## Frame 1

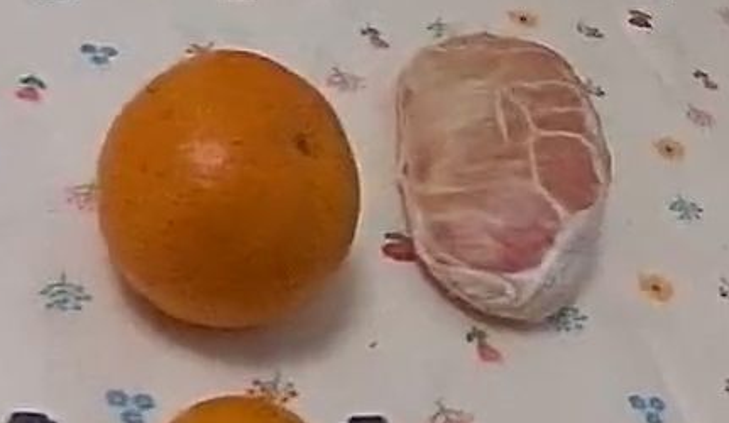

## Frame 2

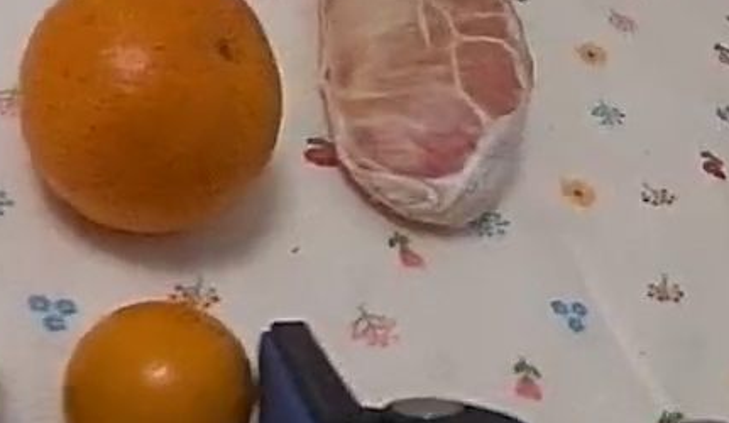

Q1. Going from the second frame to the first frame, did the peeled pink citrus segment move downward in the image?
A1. yes

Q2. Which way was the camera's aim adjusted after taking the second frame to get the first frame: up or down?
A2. up

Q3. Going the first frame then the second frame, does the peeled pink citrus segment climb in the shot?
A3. yes

